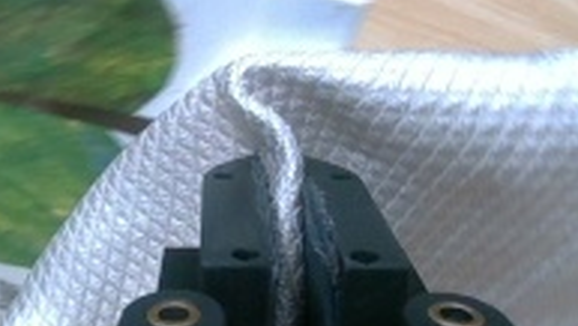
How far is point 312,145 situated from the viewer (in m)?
0.116

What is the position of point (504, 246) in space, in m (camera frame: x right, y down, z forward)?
(0.042, 0.017, 0.133)

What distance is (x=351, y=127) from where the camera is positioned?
0.115 metres

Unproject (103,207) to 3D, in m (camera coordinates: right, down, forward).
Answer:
(-0.038, 0.009, 0.130)

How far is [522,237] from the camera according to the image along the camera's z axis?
13.2 centimetres

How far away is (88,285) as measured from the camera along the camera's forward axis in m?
0.131

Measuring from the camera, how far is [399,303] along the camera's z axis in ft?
0.250

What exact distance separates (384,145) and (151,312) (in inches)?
2.38

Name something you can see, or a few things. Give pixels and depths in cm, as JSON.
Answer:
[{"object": "white cloth", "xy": [459, 198], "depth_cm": 12.6}]

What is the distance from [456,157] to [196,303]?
65mm

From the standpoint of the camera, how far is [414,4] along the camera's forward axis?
0.417m

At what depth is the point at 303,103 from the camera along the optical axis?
110 millimetres

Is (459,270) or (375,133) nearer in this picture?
(375,133)

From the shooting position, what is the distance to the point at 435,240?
0.433ft

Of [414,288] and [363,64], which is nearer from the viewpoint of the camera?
[414,288]

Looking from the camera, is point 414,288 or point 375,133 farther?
point 375,133
